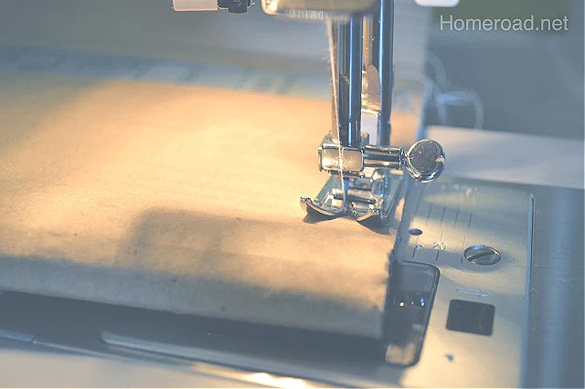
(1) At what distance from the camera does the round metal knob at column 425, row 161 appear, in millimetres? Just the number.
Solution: 233
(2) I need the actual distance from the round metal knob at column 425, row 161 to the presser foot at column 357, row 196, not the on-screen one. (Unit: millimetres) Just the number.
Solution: 25
